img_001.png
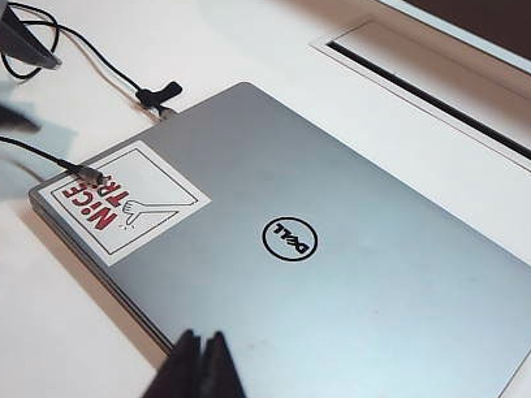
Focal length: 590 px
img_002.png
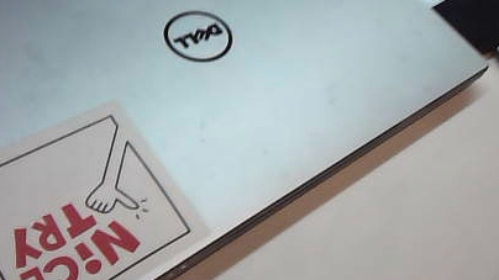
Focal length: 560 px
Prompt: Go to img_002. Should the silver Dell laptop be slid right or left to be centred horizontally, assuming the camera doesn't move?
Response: right

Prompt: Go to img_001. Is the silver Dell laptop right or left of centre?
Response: right

